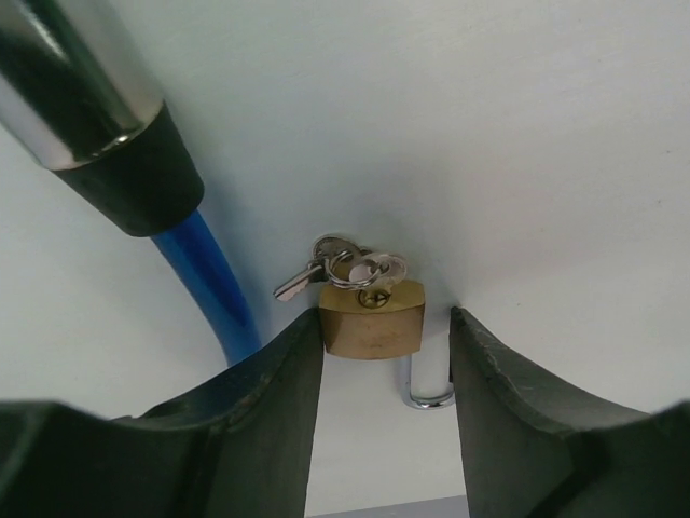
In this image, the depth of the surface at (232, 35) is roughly 8.9 centimetres.
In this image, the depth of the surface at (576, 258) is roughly 12.7 centimetres.
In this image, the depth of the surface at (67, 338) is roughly 16.8 centimetres.
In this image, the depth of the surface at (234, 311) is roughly 13.2 centimetres.
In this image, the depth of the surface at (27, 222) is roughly 12.8 centimetres.
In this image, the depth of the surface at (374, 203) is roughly 11.7 centimetres.
